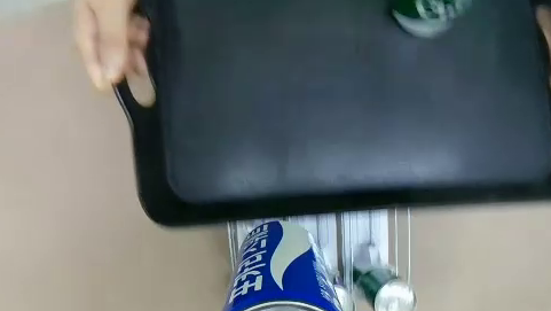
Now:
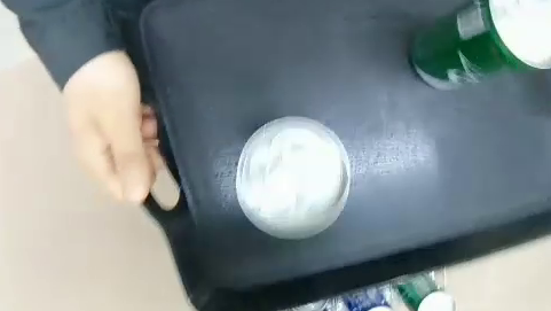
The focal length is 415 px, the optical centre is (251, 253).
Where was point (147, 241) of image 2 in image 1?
[113, 196]
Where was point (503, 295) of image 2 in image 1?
out of view
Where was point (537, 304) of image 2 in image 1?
out of view
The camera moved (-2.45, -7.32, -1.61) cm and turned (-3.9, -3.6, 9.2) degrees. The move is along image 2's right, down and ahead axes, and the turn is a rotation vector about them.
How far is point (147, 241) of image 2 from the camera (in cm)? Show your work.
Match in image 1: (113, 196)
Lens distortion: too large to triangulate
Depth ~ 58.7 cm
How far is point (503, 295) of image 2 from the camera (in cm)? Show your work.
Match in image 1: out of view, so can't triangulate
Depth ~ 59.8 cm
